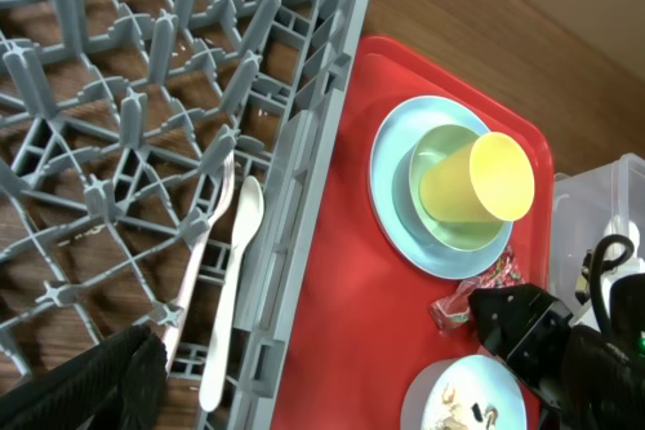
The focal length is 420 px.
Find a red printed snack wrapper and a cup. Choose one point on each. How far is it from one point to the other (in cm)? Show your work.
Red printed snack wrapper: pixel (502, 275), depth: about 44.5 cm
Cup: pixel (476, 189), depth: about 33.5 cm
Offset in the image plane: about 10.6 cm
Depth offset = 44.5 - 33.5 = 11.0 cm
Straight-line distance = sqrt(offset in the image plane^2 + depth offset^2) = sqrt(10.6^2 + 11.0^2) = 15.3 cm
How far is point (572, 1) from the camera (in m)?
0.586
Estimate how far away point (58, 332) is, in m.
0.258
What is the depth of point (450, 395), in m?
0.372
